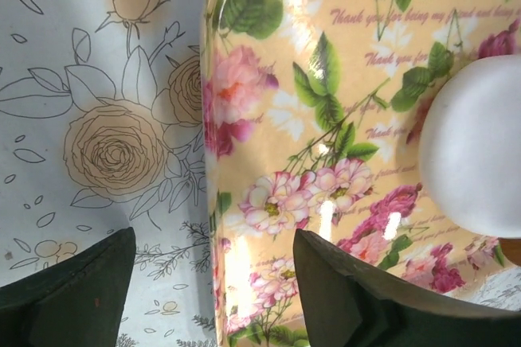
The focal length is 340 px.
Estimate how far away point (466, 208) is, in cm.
17.3
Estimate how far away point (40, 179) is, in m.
0.128
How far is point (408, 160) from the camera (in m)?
0.187
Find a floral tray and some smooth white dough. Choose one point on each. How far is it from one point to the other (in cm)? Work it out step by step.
Floral tray: at (326, 72), depth ≈ 14.7 cm
Smooth white dough: at (488, 133), depth ≈ 16.0 cm
Gap in the image plane ≈ 8.5 cm
Depth gap = 16.0 - 14.7 = 1.3 cm
Total distance = √(gap in the image plane² + depth gap²) = √(8.5² + 1.3²) = 8.6 cm
